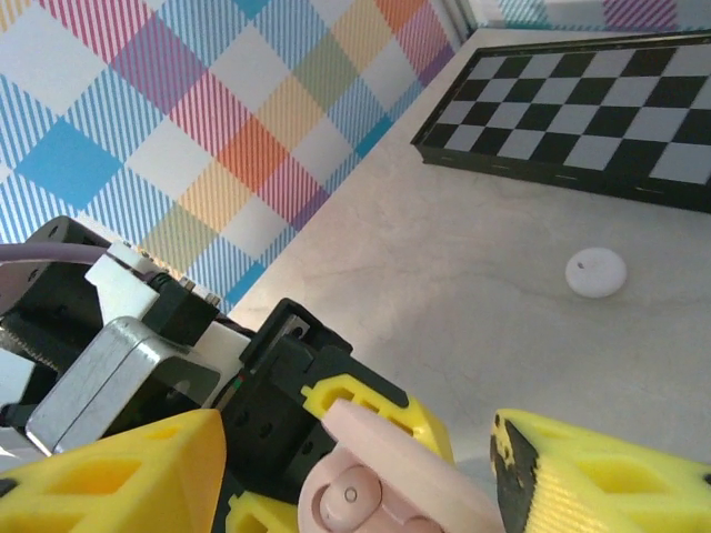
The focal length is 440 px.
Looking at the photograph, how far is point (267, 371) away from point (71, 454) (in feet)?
0.353

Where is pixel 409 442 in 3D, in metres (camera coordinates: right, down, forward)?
(0.016, 0.047, 0.118)

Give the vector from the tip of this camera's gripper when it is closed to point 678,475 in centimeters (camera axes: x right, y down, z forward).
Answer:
(4.6, -0.5, -3.0)

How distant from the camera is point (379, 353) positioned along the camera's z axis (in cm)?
50.2

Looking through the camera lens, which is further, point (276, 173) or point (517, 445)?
point (276, 173)

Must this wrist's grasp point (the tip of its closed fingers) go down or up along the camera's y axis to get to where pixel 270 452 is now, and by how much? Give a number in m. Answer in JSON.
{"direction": "down", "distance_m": 0.044}

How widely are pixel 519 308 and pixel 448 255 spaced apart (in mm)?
112

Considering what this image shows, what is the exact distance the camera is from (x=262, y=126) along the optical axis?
0.669 meters

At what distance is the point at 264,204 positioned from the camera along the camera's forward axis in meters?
0.728

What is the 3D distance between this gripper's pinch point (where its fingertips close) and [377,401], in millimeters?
66

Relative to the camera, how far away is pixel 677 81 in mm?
417

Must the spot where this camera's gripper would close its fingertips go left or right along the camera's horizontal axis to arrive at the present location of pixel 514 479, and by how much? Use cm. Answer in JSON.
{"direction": "right", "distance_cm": 2.9}

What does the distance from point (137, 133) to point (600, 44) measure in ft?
1.920

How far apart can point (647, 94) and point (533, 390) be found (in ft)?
1.024

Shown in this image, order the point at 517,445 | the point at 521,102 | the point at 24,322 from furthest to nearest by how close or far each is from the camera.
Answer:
the point at 521,102 → the point at 24,322 → the point at 517,445

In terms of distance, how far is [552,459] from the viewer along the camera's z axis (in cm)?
6.7

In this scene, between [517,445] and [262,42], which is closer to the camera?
[517,445]

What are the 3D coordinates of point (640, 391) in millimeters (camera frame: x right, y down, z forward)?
(230, 98, 342)

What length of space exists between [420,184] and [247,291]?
0.367 m

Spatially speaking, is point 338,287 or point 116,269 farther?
point 338,287

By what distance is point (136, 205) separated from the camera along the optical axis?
621mm

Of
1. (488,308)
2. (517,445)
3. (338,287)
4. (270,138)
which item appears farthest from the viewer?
(270,138)

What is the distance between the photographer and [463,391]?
423 mm

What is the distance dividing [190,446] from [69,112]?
0.602m

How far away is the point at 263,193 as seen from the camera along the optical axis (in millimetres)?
718

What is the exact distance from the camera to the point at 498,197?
1.705 feet

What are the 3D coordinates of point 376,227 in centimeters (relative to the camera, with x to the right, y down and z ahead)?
(3.6, -5.8, 61.6)
